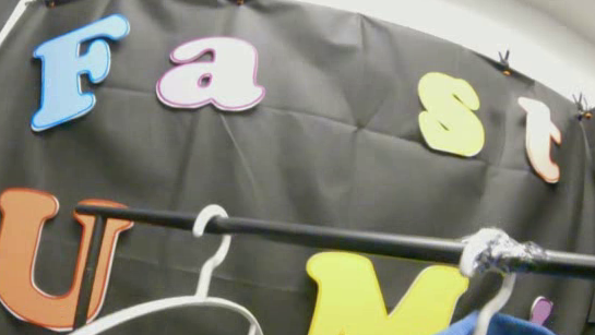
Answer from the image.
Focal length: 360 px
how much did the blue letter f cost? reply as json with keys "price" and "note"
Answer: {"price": null, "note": "can't tell the price from the photo"}
Checking: how far is point x=214, y=22 from my camera right now? In cm, please.
Answer: 73.0 centimeters
What's nearer the camera in this picture, point x=93, y=175 or point x=444, y=143?
Answer: point x=93, y=175
I need to know which is nearer the camera, point x=7, y=213 or point x=381, y=74.
Answer: point x=7, y=213
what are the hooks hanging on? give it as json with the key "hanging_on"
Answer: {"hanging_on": "black rod"}
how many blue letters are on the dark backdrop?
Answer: there is one blue letter.
Give the depth of the black rail at x=376, y=243 relative to the camera. In cm, please.
Answer: 21.4 centimeters
